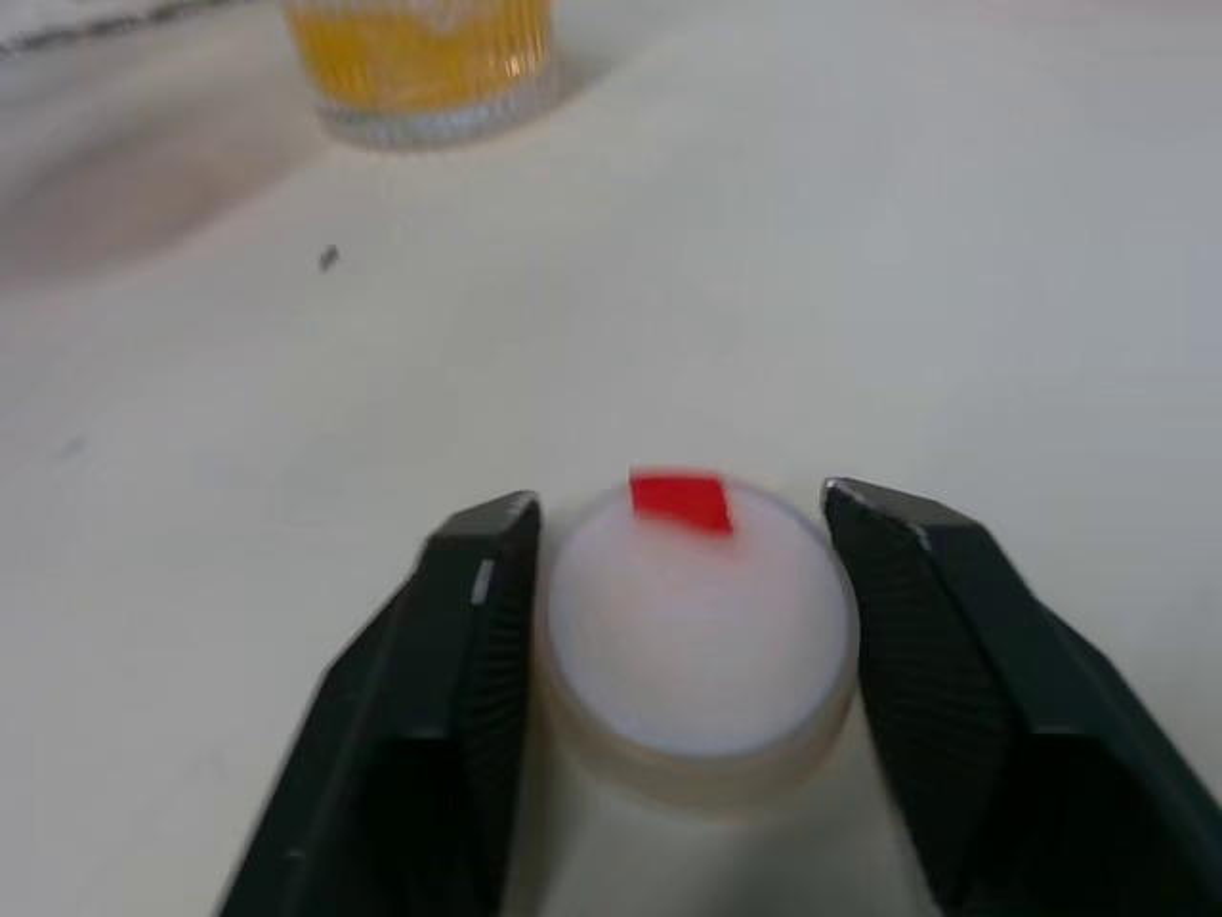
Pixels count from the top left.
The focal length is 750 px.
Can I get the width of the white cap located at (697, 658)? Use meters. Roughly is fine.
0.04 meters wide.
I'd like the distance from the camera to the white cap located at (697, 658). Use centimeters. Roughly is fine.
Depth: 8 centimeters.
